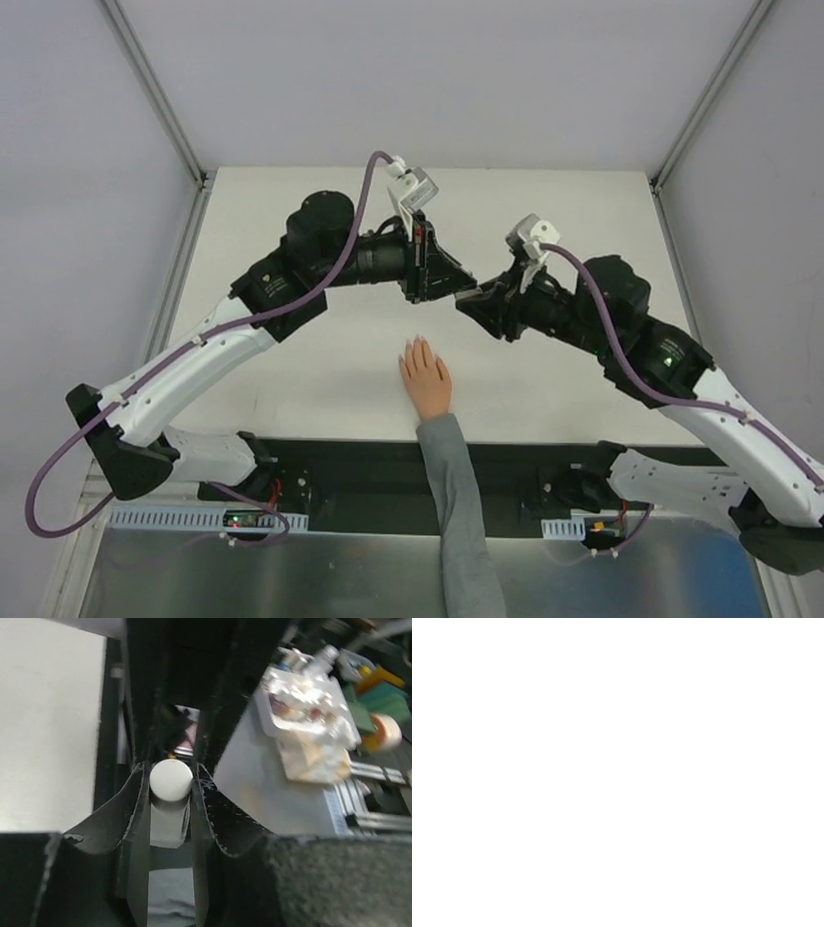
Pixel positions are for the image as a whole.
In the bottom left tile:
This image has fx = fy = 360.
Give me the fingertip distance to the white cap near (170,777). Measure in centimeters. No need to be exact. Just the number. 2
